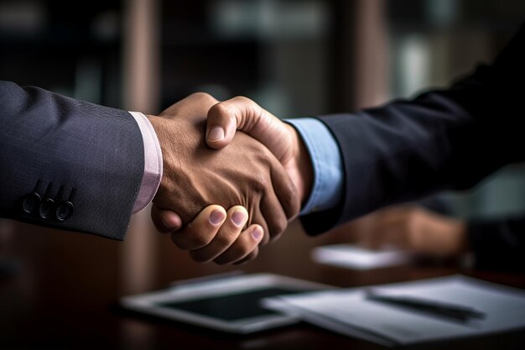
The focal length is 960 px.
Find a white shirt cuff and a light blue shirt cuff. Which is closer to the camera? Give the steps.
White shirt cuff: pixel (148, 163), depth ≈ 64.9 cm
Light blue shirt cuff: pixel (321, 164), depth ≈ 75.0 cm
Depths: 64.9 < 75.0
Closer to the camera: white shirt cuff
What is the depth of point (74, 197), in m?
0.616
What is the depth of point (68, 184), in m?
0.613
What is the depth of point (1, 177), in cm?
58.6
